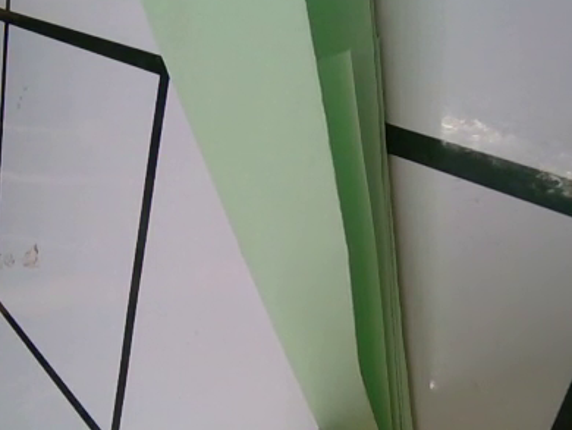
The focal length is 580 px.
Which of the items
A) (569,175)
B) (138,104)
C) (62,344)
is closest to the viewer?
(569,175)

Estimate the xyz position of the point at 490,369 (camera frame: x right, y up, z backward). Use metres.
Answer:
(0.027, -0.020, -0.073)

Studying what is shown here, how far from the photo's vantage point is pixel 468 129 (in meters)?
0.08

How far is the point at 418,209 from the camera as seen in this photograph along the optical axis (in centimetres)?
8.1

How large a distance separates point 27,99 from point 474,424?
0.17 m

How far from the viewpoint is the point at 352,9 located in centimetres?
8.4

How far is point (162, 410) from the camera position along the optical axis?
0.439ft

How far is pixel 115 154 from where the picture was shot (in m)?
0.15

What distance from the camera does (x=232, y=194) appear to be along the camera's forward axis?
106mm

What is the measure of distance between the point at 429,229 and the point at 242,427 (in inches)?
2.29

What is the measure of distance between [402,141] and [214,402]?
68mm

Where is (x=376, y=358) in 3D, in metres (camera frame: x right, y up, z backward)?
(0.013, -0.021, -0.083)

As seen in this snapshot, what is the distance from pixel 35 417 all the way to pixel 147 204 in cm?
10.6

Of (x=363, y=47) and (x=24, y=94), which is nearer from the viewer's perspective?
(x=363, y=47)

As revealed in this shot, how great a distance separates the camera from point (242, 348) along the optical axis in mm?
111

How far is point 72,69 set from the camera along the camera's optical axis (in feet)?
0.53

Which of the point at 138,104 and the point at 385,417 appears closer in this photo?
the point at 385,417

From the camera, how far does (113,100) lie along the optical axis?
0.14 m

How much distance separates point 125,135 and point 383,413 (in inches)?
3.63

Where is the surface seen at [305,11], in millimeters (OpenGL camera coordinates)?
(3, 30, -87)

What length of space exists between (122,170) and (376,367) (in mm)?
87

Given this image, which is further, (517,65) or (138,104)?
(138,104)

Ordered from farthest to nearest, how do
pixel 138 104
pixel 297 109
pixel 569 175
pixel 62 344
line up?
1. pixel 62 344
2. pixel 138 104
3. pixel 297 109
4. pixel 569 175
